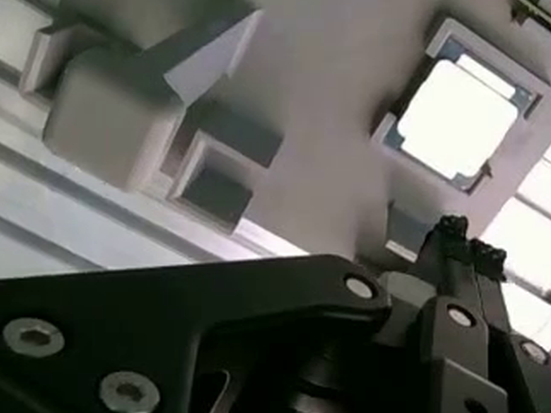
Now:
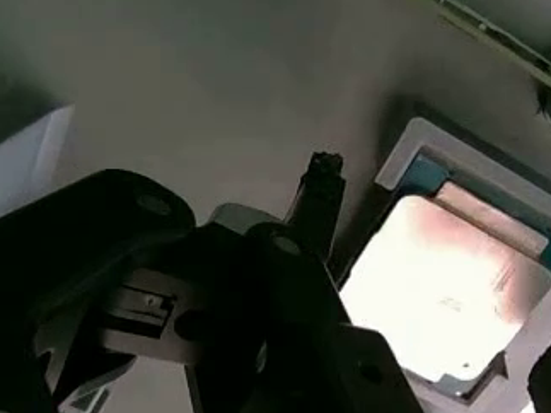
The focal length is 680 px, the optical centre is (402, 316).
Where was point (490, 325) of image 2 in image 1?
[483, 140]
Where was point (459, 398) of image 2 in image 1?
[464, 191]
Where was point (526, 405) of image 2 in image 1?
[503, 206]
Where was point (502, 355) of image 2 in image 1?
[488, 162]
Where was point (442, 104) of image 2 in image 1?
[461, 15]
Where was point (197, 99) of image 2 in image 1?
[331, 8]
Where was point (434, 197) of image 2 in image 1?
[455, 62]
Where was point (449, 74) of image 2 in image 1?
out of view
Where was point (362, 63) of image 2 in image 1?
out of view
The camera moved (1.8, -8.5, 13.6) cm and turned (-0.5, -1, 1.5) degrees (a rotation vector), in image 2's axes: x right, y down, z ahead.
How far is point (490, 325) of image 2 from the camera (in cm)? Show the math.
Match in image 1: (483, 140)
Lens distortion: small
With the camera's turn undone = (483, 140) rotated by (0.5, 1, -1.5) degrees = (491, 131)
Parallax in y = 131 - 325 = -194 px
Pixels from centre = 131 - 316 = -185 px
Depth = (focal length * move down - pixels from centre * move ahead) / parallax = (680 * (-8.5) - (-185) * 13.6) / (-194) = (-5780 - (-2516)) / (-194) = -3264 / (-194) = 16.8 cm
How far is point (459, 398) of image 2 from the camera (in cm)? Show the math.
Match in image 1: (464, 191)
Lens distortion: small
With the camera's turn undone = (464, 191) rotated by (0.5, 1, -1.5) degrees = (473, 183)
Parallax in y = 183 - 398 = -215 px
Pixels from centre = 183 - 316 = -133 px
Depth = (focal length * move down - pixels from centre * move ahead) / parallax = (680 * (-8.5) - (-133) * 13.6) / (-215) = (-5780 - (-1808.8)) / (-215) = -3971.2 / (-215) = 18.5 cm
